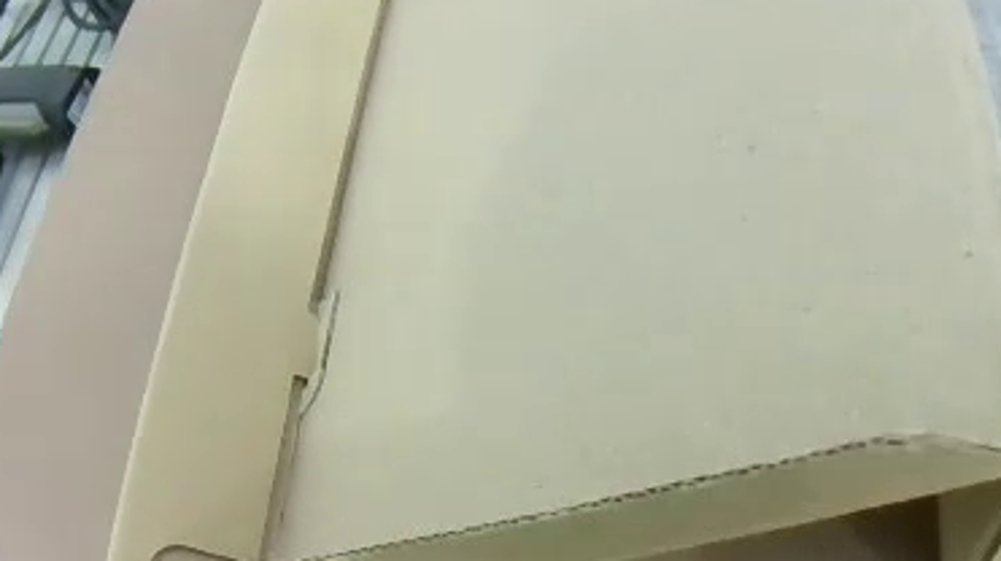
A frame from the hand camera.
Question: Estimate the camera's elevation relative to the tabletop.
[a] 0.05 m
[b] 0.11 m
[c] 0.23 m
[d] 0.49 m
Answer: [c] 0.23 m

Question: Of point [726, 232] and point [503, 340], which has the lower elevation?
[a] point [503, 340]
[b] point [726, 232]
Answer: [a] point [503, 340]

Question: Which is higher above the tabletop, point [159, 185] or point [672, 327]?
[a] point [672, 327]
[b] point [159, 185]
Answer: [a] point [672, 327]

